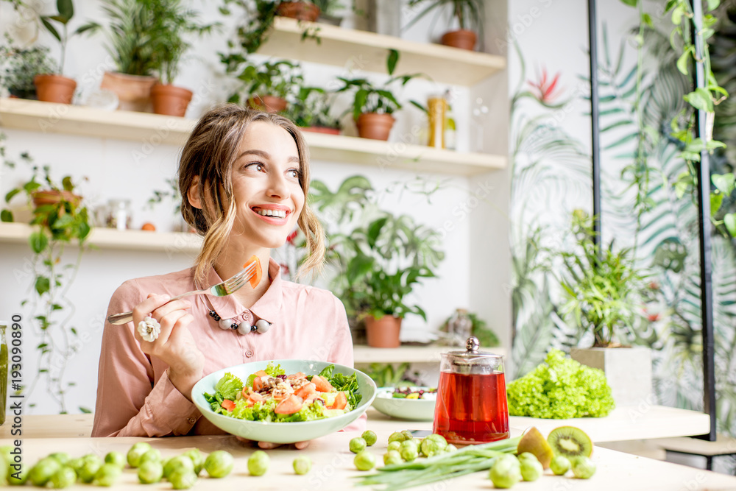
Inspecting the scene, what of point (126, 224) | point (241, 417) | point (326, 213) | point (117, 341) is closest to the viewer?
point (241, 417)

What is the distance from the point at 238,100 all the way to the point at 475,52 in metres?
1.27

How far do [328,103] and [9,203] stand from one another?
4.94 ft

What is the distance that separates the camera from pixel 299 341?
1.28m

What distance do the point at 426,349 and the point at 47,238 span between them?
1.67 meters

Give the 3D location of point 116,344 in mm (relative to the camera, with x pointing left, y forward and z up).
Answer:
(500, 1161, -198)

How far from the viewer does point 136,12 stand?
2.58 meters

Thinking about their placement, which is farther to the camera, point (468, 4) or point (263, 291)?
point (468, 4)

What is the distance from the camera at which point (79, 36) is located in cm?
257

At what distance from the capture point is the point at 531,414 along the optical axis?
142cm

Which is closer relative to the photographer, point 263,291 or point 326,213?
point 263,291

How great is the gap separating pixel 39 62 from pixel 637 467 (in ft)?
8.61

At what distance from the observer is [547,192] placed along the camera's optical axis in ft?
9.83

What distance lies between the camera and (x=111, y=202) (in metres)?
2.46

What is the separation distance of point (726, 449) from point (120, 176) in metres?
2.51

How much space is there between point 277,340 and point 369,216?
1806 millimetres

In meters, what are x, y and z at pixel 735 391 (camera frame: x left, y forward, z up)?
(-1.84, 2.92, -0.73)

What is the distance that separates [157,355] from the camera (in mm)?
939

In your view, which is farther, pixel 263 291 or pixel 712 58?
pixel 712 58

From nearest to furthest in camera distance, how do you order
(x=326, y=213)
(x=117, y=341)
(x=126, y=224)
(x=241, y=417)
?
1. (x=241, y=417)
2. (x=117, y=341)
3. (x=126, y=224)
4. (x=326, y=213)

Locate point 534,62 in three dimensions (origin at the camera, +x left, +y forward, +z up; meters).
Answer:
(-0.87, 3.03, 0.95)

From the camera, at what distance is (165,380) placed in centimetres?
102

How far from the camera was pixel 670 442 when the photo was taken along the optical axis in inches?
84.7
